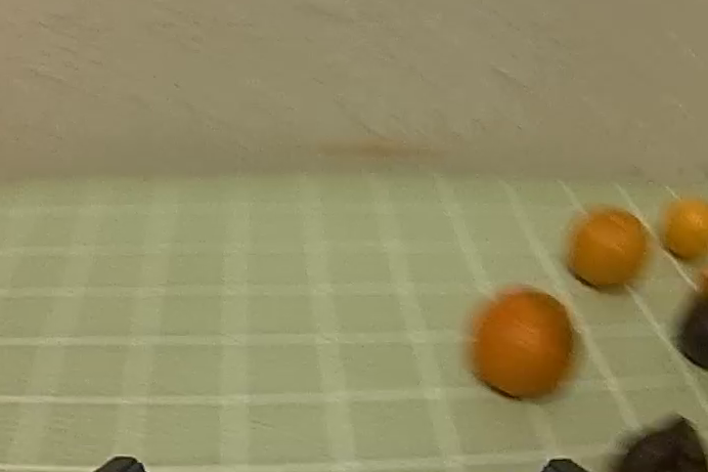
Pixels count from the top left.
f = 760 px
Question: How wide does the small orange fruit near (x=522, y=340) measure, in cm?
Answer: 3.8

Question: Estimate the camera's range to the small orange fruit near (x=522, y=340). Give it in cm.
Answer: 26.5

